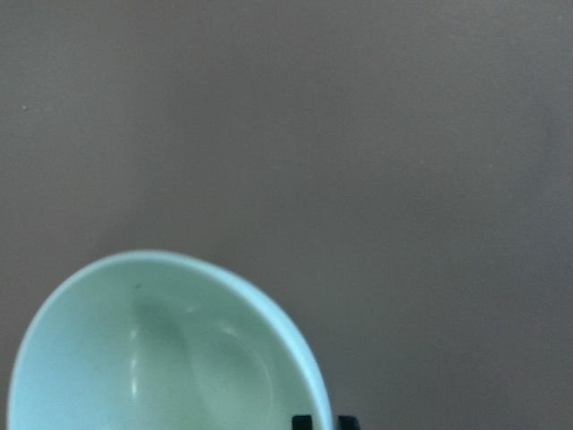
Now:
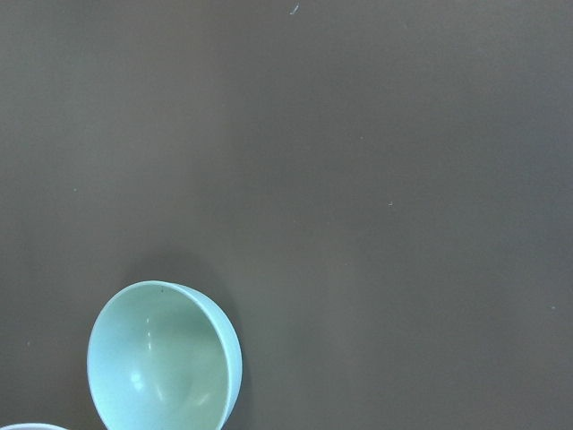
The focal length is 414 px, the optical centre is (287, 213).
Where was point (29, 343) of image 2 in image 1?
out of view
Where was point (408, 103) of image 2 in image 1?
out of view
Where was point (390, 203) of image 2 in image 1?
out of view
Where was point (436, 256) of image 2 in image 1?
out of view
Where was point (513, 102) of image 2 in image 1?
out of view
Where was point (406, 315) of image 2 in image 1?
out of view
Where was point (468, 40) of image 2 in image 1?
out of view
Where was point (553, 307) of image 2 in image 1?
out of view
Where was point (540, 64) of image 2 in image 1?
out of view
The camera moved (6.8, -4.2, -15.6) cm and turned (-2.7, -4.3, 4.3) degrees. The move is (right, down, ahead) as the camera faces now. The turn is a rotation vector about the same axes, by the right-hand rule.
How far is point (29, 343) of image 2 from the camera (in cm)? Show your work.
In image 1: out of view, so can't triangulate
Depth ≈ 44.3 cm
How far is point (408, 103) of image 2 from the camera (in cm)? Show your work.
In image 1: out of view, so can't triangulate
Depth ≈ 30.7 cm
